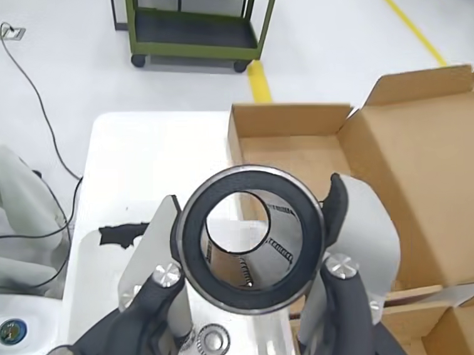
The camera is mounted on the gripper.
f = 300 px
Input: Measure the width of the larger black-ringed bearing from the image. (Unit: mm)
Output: 49
